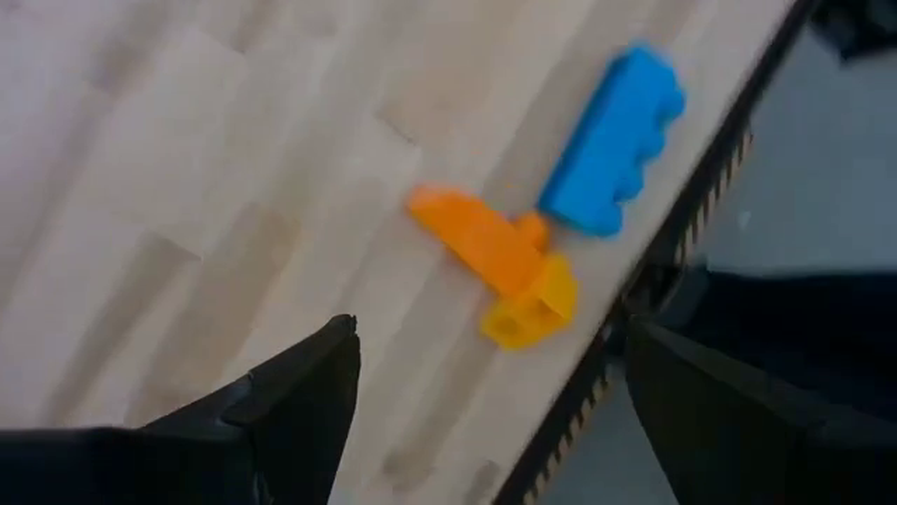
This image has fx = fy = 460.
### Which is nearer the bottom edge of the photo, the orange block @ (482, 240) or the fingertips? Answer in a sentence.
The fingertips are closer to the bottom edge than the orange block @ (482, 240).

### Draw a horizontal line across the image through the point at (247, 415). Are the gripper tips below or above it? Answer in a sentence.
The gripper tips appear above the point at (247, 415) in the image.

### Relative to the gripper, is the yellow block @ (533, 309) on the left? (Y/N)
N.

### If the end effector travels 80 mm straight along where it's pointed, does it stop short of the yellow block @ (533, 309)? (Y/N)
Y.

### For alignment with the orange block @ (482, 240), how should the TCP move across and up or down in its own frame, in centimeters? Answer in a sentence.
In the tool frame, pointing the fingers straight at the orange block @ (482, 240) calls for a shift of 0.9 cm right and 3.8 cm down.

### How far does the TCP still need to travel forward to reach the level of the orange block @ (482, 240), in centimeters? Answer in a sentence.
To be level with the orange block @ (482, 240), the gripper must still advance 19.3 cm.

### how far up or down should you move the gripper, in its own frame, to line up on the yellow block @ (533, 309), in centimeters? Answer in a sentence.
The up/down move of the end effector in its own frame that lines it up with the yellow block @ (533, 309) is 8.1 cm down.

